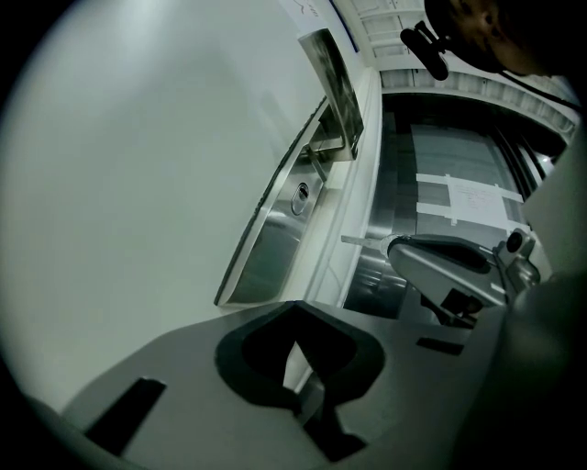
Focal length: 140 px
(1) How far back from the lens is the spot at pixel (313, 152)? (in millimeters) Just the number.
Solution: 147
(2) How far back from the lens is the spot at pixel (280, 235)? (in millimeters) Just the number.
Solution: 137
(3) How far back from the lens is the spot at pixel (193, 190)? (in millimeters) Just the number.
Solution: 79
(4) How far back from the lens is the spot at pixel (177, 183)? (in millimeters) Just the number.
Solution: 69
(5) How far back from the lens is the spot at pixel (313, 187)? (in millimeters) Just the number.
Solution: 162
